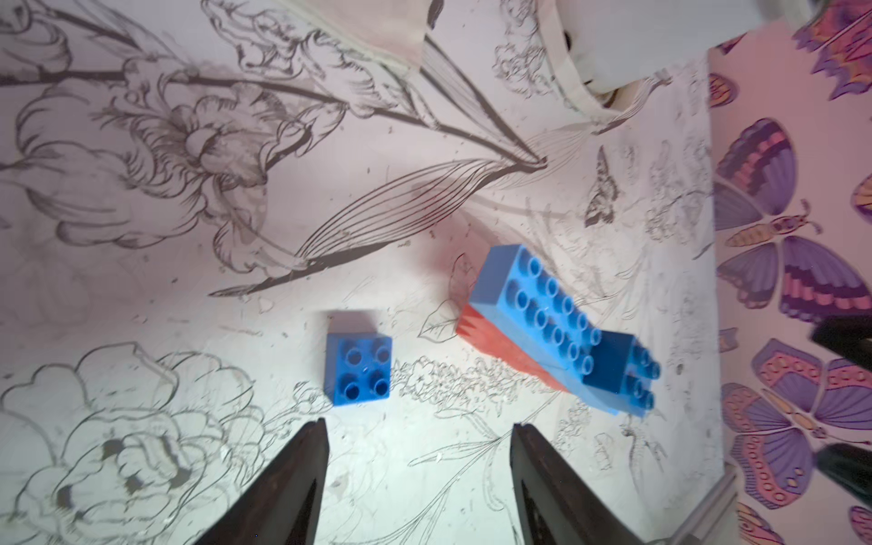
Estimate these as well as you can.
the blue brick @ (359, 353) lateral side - left
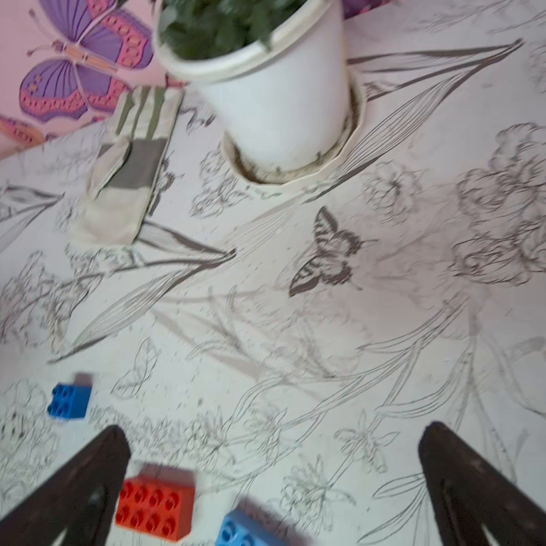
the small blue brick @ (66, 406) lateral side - left
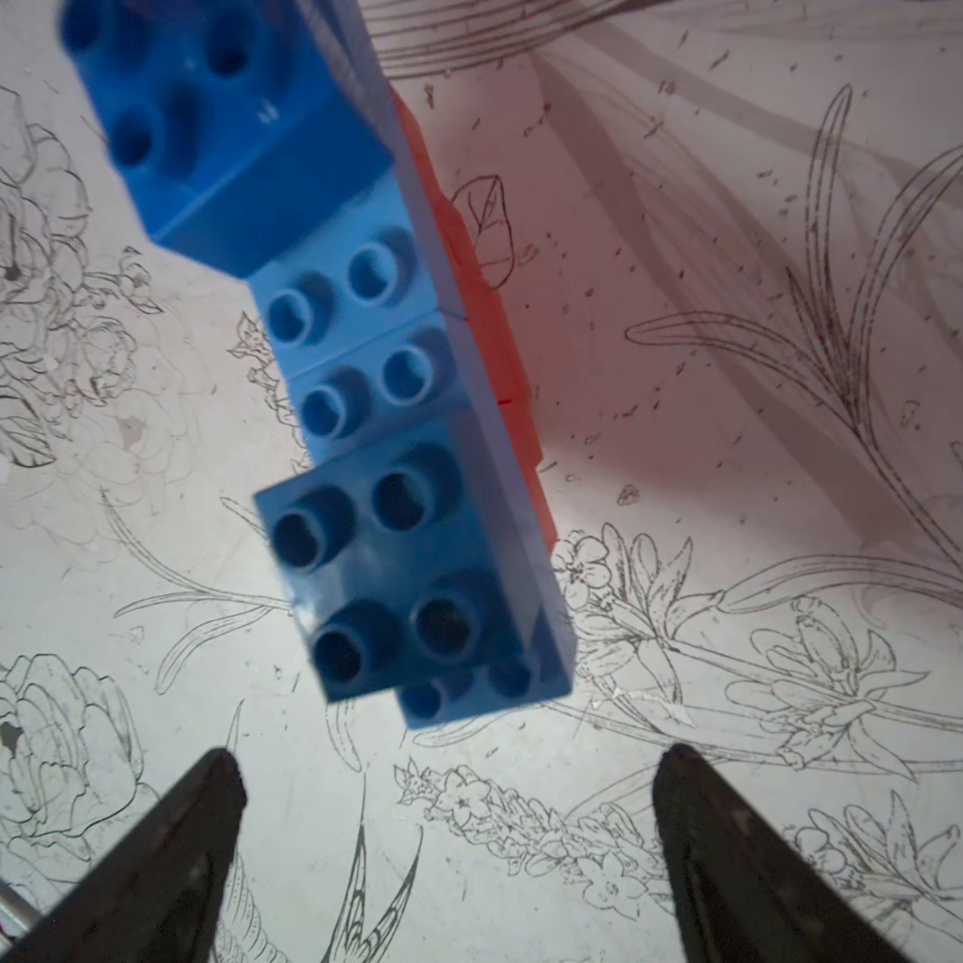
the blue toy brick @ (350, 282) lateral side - left
